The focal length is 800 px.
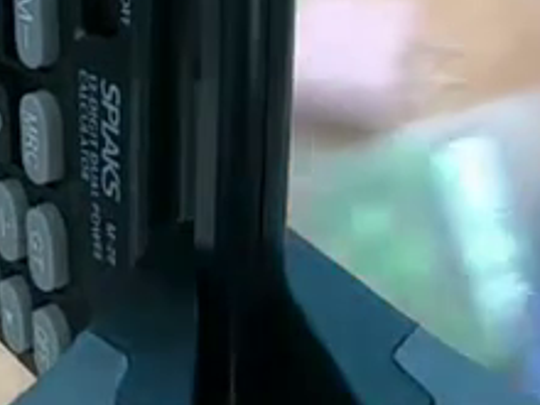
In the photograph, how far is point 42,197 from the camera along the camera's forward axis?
121mm

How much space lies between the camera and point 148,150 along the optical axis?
0.319 ft

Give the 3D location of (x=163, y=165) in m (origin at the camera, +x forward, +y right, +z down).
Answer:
(0.098, -0.014, -0.005)

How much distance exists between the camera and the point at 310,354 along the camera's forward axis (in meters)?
0.078

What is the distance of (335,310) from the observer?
8.2cm

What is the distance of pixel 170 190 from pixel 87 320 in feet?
0.097

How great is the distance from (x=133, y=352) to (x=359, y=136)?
0.725 ft

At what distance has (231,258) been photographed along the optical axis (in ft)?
0.282

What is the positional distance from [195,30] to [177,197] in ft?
0.071

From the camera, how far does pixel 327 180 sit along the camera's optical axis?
0.282 metres

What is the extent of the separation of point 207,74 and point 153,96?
0.015 m

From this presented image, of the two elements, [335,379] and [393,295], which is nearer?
[335,379]

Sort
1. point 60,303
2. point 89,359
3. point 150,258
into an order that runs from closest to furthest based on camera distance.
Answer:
point 89,359 < point 150,258 < point 60,303

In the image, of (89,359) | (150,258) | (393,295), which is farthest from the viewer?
(393,295)

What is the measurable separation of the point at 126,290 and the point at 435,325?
19.2 cm

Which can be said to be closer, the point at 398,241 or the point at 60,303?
the point at 60,303

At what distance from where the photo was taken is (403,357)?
0.238 ft

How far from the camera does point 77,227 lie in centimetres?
11.4

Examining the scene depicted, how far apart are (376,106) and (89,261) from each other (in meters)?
0.189

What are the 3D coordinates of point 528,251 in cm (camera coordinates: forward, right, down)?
(26.3, 7.9, 1.5)

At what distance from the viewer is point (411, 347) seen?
7.5 centimetres

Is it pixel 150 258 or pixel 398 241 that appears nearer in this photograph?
pixel 150 258

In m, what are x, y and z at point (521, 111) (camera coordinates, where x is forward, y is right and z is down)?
(0.275, 0.082, -0.031)
